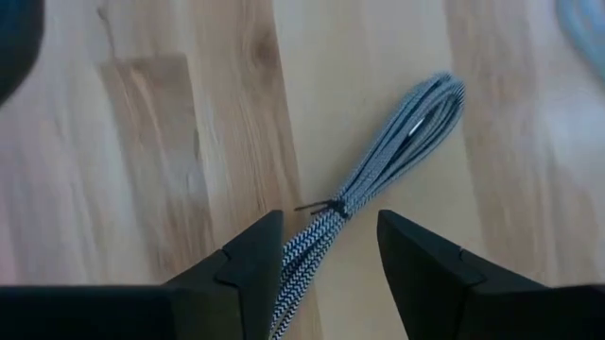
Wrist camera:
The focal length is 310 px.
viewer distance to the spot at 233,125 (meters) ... 0.15
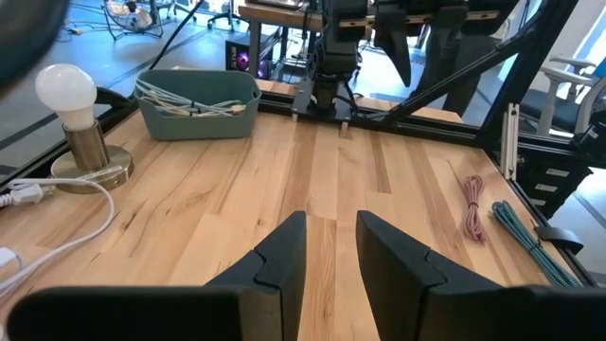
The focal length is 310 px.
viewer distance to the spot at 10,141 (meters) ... 1.83
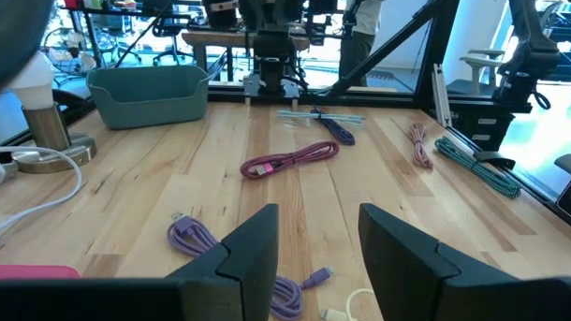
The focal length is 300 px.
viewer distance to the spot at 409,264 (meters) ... 0.07
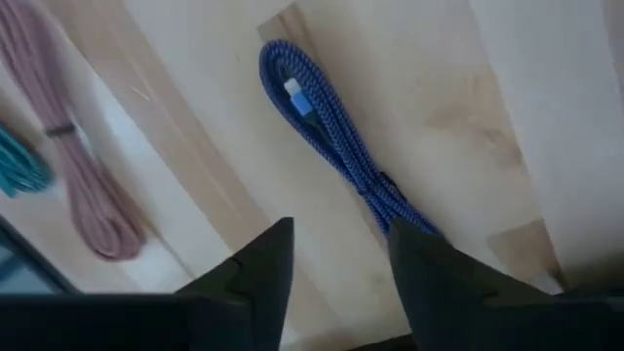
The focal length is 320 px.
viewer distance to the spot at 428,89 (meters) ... 0.15
